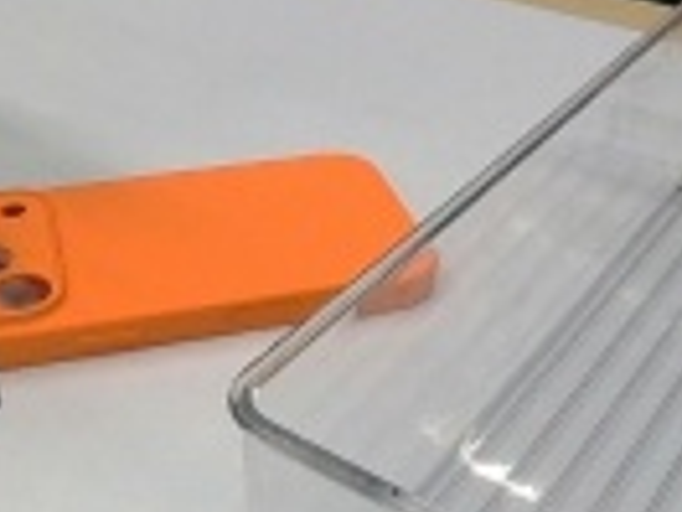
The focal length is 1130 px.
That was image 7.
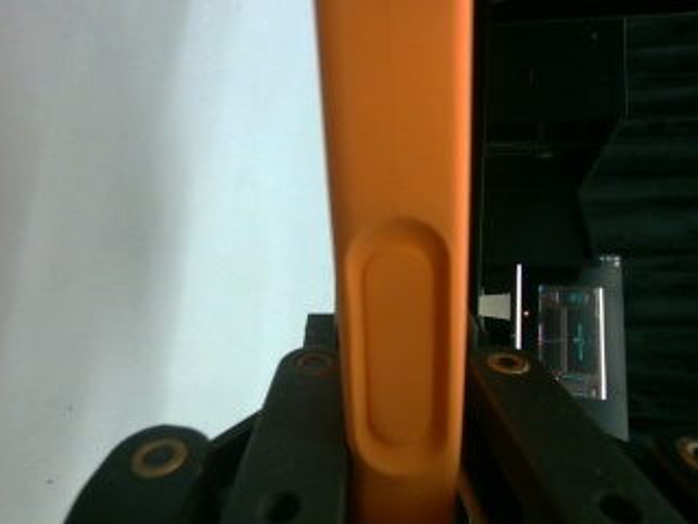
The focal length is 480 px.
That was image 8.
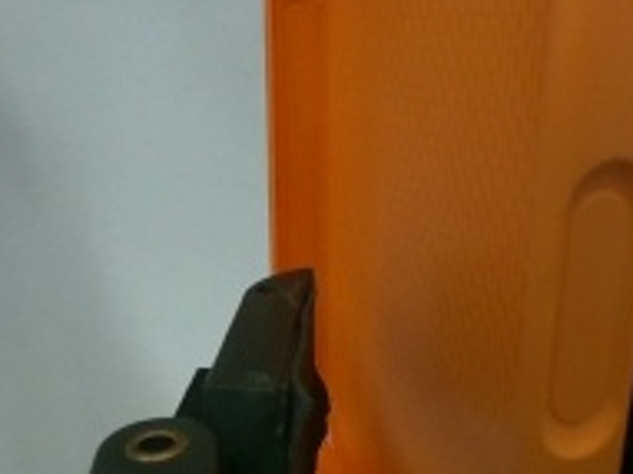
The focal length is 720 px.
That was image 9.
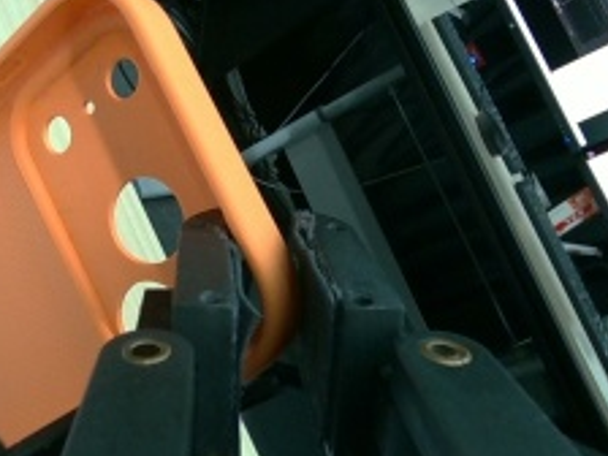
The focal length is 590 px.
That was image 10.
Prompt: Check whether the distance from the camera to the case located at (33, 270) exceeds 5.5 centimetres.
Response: yep

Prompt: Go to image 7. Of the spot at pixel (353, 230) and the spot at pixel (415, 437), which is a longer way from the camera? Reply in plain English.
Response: Out of the spot at pixel (353, 230) and the spot at pixel (415, 437), the one further from the camera is the spot at pixel (353, 230).

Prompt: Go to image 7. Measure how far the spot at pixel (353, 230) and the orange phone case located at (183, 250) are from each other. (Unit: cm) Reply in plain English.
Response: Straight-line distance, the spot at pixel (353, 230) to the orange phone case located at (183, 250): 5.1 centimetres.

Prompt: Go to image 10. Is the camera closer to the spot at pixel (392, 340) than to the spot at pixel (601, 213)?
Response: yep

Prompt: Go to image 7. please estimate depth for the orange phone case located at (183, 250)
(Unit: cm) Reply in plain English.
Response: The orange phone case located at (183, 250) is at a depth of 32.4 centimetres.

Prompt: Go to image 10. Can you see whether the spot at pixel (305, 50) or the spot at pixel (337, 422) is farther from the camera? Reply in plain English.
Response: Looking at the spot at pixel (305, 50) and the spot at pixel (337, 422), the one further back is the spot at pixel (305, 50).

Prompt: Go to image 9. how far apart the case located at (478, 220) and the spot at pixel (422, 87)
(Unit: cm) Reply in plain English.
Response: As the crow flies, the case located at (478, 220) to the spot at pixel (422, 87) is 1.7 centimetres.

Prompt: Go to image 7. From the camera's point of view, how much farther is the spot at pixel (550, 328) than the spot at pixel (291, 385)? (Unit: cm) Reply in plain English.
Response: The depth of the spot at pixel (550, 328) exceeds that of the spot at pixel (291, 385) by 12.3 centimetres.

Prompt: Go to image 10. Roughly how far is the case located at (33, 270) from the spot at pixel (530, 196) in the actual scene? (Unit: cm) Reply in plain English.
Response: Measured in 3D, the distance from the case located at (33, 270) to the spot at pixel (530, 196) is 126.6 centimetres.

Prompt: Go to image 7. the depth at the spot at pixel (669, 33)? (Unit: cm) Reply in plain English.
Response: The camera is separated from the spot at pixel (669, 33) by 31.4 centimetres.

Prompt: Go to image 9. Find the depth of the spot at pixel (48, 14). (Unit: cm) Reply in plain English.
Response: The depth of the spot at pixel (48, 14) is 31.7 centimetres.

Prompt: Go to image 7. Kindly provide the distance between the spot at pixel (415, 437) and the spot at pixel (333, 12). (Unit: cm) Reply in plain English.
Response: In the real scene, the spot at pixel (415, 437) and the spot at pixel (333, 12) are separated by 30.2 centimetres, point to point.

